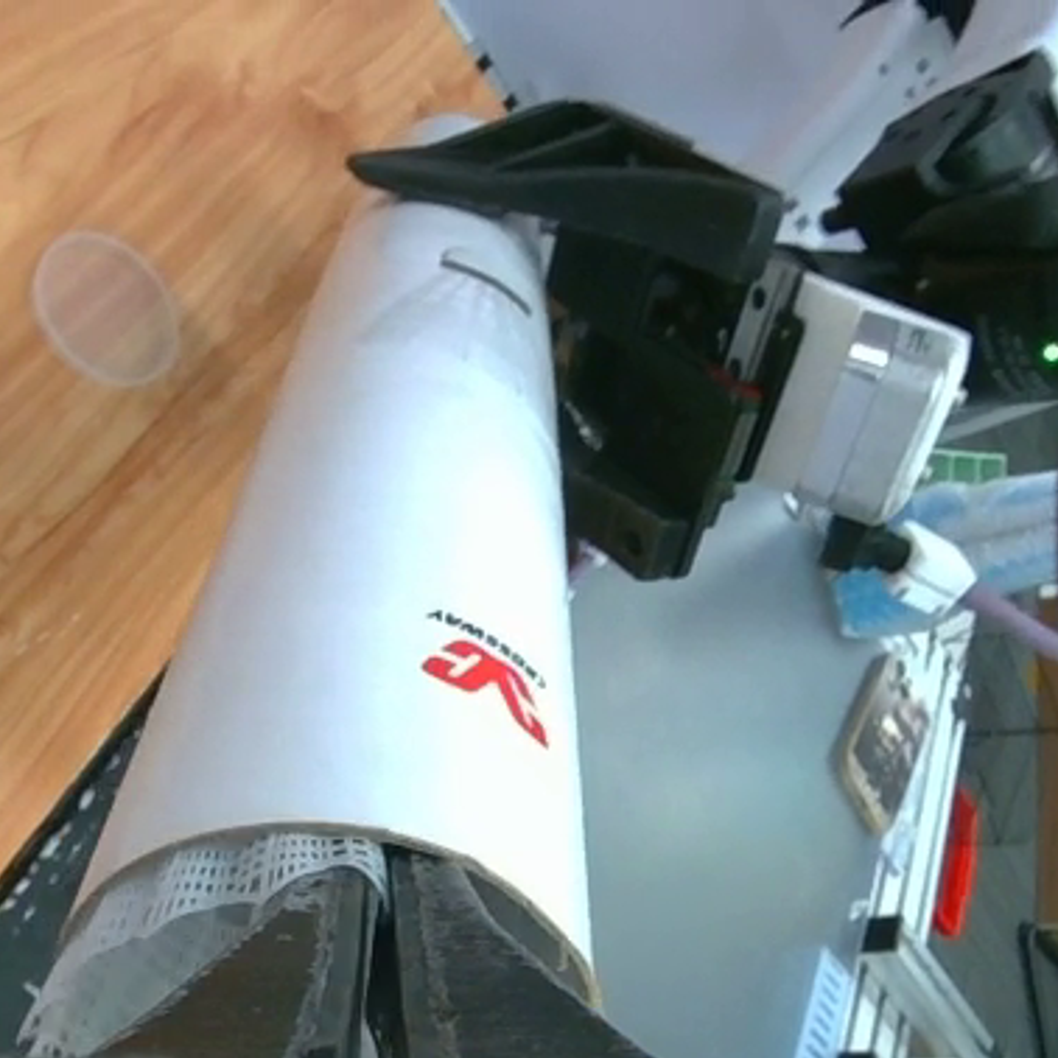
If you read the photo like a line of Hebrew text, does the shuttlecock come before or after the middle?
After
If both were the same real size, which would look smaller in the photo: the shuttlecock or the translucent disc?
The translucent disc
If the shuttlecock and the translucent disc swapped places, would the shuttlecock look bigger to the camera afterward?
No
